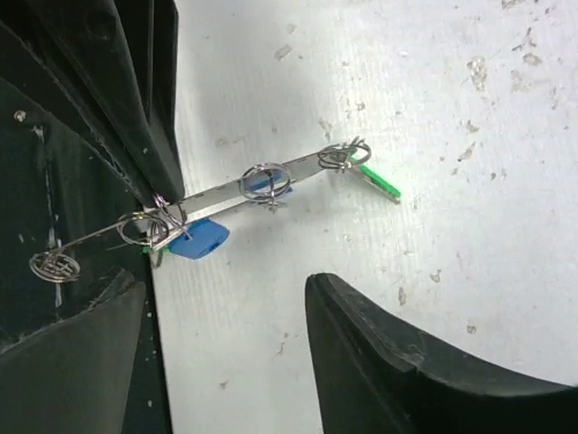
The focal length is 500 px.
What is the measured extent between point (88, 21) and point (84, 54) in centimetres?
1.1

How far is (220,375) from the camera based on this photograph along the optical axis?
32.0 centimetres

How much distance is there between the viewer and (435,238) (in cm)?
32.1

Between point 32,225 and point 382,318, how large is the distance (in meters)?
0.299

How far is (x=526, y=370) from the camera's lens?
313mm

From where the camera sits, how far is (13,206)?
332 mm

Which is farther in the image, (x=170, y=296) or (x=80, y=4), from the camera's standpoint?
(x=170, y=296)

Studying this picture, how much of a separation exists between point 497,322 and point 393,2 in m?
0.210

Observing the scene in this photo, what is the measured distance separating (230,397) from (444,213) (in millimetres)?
177

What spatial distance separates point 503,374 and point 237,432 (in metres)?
0.270

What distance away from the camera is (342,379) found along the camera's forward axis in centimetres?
10.6

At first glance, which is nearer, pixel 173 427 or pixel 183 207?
pixel 183 207

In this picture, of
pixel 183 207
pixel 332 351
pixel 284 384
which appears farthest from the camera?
pixel 284 384

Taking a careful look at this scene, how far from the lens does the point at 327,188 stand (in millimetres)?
326

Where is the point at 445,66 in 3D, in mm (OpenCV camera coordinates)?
(98, -95, 329)

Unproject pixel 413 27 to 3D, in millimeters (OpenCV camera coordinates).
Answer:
(79, -121, 332)

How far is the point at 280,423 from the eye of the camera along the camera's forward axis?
316mm

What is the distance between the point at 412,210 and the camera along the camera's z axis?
12.72 inches

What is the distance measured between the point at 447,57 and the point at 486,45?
0.94 inches

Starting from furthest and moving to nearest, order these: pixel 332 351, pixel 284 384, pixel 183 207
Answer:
pixel 284 384 > pixel 183 207 > pixel 332 351

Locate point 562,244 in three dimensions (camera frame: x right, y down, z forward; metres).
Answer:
(0.162, 0.017, 0.318)

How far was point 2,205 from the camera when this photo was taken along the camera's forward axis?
332 millimetres

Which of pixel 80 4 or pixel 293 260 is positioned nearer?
pixel 80 4
